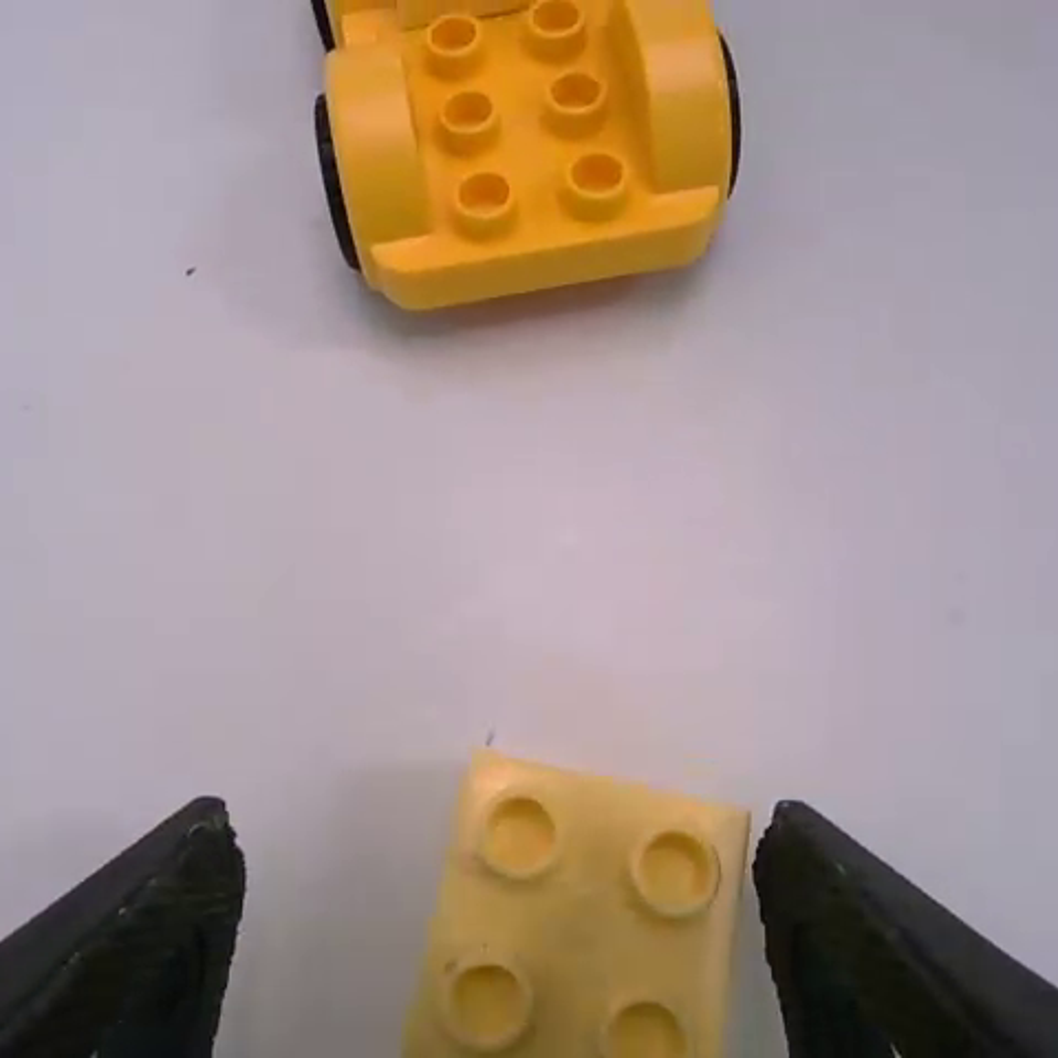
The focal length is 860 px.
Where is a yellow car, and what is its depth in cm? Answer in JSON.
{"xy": [552, 258], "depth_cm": 12.2}
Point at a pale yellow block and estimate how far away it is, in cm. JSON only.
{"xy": [591, 944], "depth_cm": 8.9}
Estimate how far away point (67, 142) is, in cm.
16.0
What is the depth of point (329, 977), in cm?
10.8
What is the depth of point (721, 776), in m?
0.11
